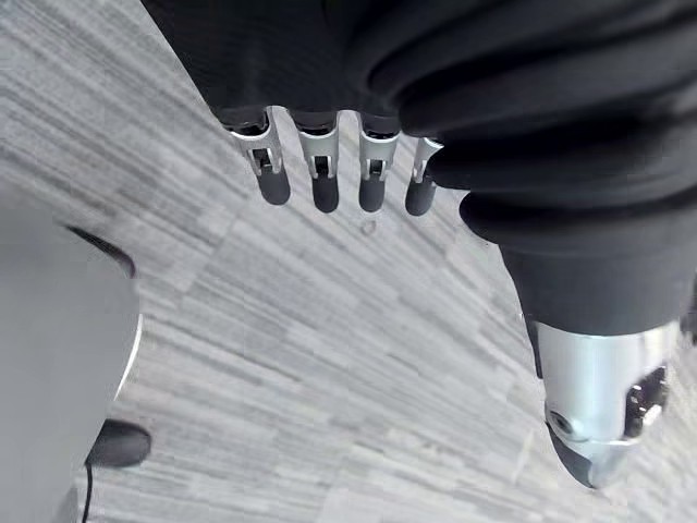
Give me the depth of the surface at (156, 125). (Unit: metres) 0.495
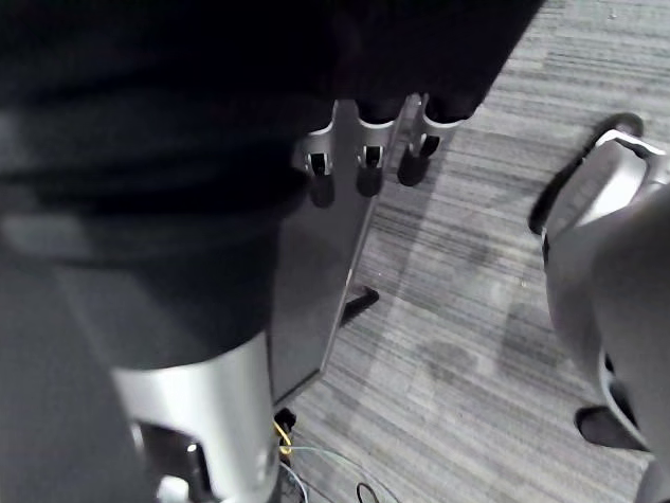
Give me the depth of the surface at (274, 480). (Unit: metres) 0.083
